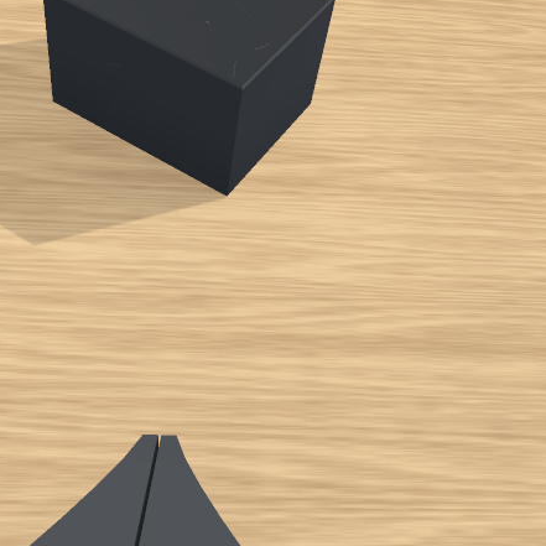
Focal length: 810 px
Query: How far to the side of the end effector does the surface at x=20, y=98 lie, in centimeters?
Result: For the surface at x=20, y=98: 7.7 centimeters to the left.
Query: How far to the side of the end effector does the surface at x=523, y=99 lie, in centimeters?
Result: For the surface at x=523, y=99: 16.2 centimeters to the right.
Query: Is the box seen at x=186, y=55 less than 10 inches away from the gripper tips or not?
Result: yes
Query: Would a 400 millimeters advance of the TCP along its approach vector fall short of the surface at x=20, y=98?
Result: no
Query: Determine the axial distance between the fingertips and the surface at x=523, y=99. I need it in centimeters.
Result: 25.2 centimeters more.
